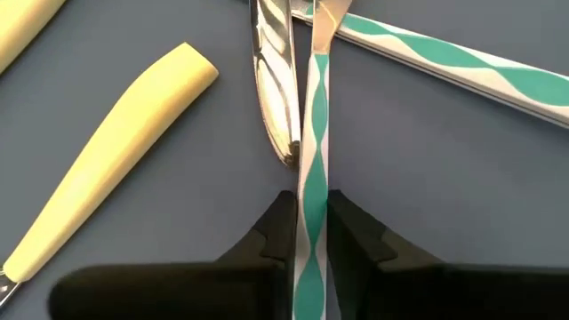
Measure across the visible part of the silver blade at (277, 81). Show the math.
Actual size ≈ 1.3 cm
Endpoints: (256, 84), (296, 80)
Apparent size = sqrt((296 - 256)^2 + (84 - 80)^2) = 40 px
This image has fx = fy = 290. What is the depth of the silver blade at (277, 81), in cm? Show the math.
Depth = focal length * actual size / apparent size = 290 * 1.3 / 40 = 9.4 cm
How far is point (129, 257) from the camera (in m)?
0.107
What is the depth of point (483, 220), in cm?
10.0
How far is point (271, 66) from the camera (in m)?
0.095
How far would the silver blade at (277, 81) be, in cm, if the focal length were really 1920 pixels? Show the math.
Depth = focal length * actual size / apparent size = 1920 * 1.3 / 40 = 62.4 cm
